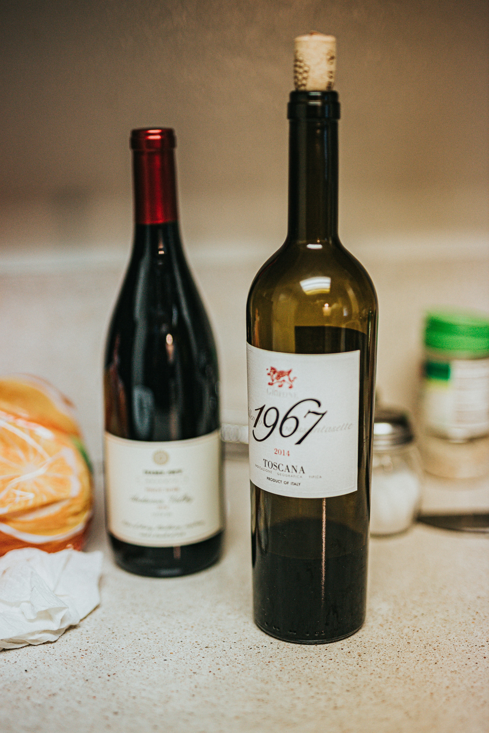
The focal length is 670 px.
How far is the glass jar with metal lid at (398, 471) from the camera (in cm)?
68.3
